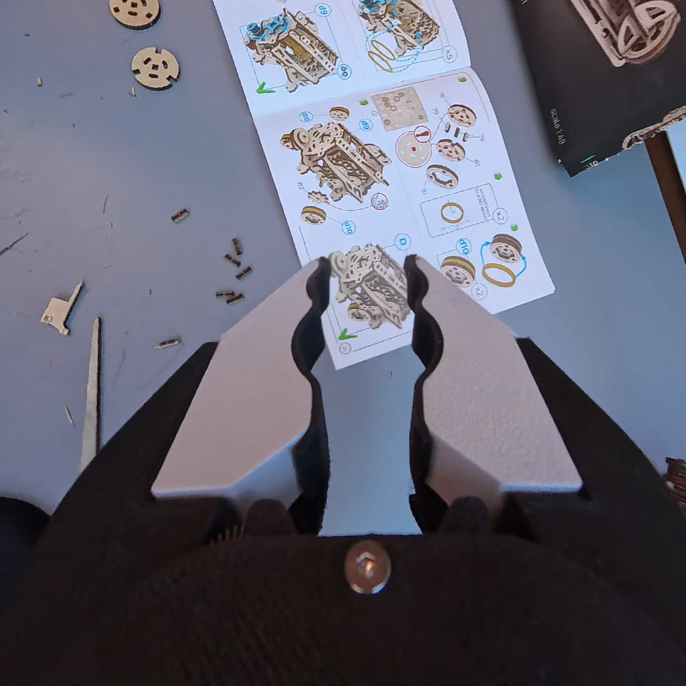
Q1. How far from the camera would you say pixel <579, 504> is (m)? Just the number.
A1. 0.062

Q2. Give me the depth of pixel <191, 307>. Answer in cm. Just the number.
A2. 21.5

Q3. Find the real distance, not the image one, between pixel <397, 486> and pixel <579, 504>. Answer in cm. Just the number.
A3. 16.9

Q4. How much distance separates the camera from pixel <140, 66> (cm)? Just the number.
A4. 20.9

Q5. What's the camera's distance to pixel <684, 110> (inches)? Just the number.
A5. 6.1

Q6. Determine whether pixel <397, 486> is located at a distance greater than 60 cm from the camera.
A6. No

